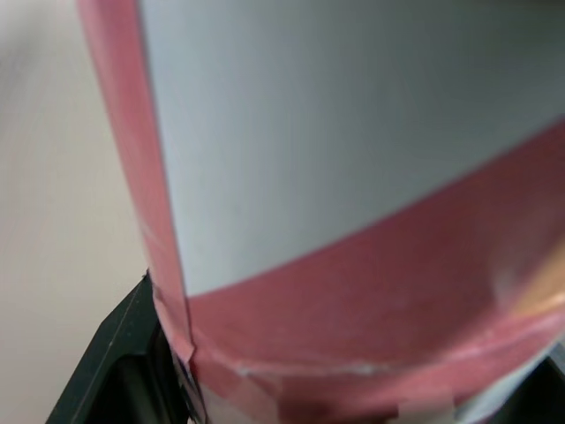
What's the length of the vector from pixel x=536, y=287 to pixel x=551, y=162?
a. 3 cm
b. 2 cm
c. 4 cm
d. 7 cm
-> c.
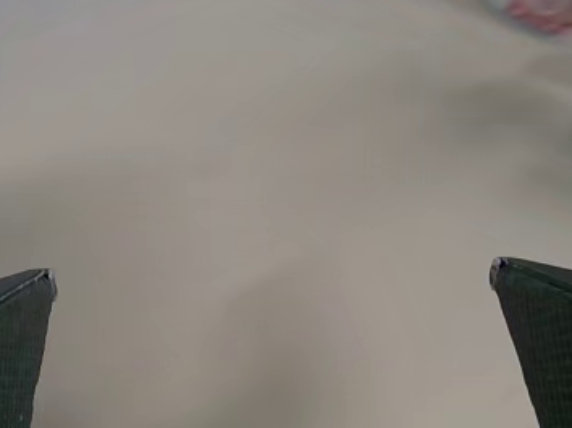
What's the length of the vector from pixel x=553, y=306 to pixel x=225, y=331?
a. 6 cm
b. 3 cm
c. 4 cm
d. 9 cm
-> d.
